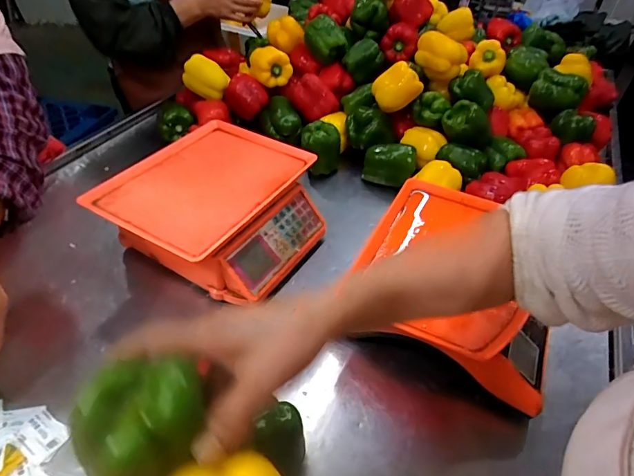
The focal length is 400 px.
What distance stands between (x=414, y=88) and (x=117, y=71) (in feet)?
2.419

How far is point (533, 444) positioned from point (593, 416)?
0.263 meters

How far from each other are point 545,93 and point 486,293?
730mm

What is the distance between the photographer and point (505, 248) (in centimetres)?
32.4

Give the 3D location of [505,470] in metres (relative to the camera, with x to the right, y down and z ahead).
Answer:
(0.226, 0.279, 0.461)

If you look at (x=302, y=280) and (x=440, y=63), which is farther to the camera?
(x=440, y=63)

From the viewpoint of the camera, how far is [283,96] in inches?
36.53

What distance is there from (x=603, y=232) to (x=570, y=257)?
0.099ft

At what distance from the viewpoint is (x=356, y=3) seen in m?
0.923

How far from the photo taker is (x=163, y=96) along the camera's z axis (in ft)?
3.569

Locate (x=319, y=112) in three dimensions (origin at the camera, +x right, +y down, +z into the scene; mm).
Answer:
(6, -278, 878)

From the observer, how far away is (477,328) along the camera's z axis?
0.448 m

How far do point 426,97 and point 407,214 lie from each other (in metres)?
0.342

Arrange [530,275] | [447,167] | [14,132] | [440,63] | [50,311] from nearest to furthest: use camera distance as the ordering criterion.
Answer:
1. [530,275]
2. [14,132]
3. [50,311]
4. [447,167]
5. [440,63]

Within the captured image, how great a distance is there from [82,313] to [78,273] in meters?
0.095

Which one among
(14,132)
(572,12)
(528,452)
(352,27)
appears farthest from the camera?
(572,12)

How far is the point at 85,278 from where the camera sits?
2.223ft

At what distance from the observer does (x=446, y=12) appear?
40.61 inches

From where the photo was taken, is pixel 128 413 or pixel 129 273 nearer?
pixel 128 413

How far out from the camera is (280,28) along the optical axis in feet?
3.036

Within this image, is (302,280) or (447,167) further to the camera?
(447,167)

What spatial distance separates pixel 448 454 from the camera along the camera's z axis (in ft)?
1.566

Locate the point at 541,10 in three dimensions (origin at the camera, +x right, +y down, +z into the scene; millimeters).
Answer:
(817, -828, 1384)
